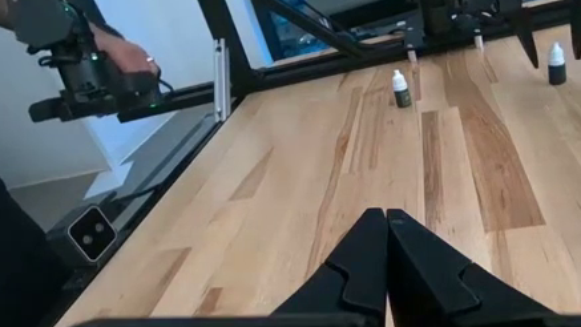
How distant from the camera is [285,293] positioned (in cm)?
31.5

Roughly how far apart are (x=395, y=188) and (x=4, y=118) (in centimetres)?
281.9

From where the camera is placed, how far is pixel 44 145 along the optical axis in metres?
2.68

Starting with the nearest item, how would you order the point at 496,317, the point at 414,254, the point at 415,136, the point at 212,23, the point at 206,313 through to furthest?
the point at 496,317, the point at 414,254, the point at 206,313, the point at 415,136, the point at 212,23

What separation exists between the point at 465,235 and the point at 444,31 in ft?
1.51

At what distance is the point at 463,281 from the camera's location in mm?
65

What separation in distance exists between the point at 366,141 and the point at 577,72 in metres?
0.25

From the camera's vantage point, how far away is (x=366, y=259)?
75mm

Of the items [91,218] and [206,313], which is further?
[91,218]

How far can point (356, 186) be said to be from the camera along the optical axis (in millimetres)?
399

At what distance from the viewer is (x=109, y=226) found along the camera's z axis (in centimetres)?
48.2

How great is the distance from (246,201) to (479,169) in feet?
0.75

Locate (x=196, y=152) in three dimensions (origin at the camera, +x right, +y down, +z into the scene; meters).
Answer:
(-0.134, -0.017, 0.644)

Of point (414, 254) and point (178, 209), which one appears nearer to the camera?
point (414, 254)

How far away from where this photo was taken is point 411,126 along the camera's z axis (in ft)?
1.55

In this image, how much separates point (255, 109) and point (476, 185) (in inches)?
17.36

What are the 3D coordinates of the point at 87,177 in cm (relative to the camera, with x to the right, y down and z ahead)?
(-118.5, 8.0, 269.8)

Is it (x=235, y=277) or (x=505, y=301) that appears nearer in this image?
(x=505, y=301)

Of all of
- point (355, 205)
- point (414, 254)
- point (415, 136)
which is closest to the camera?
point (414, 254)

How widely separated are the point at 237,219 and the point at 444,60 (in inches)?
15.98

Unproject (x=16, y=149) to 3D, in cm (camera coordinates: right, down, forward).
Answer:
(-158.0, -8.4, 270.5)

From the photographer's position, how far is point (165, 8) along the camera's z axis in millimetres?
2660

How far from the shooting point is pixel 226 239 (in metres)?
0.40
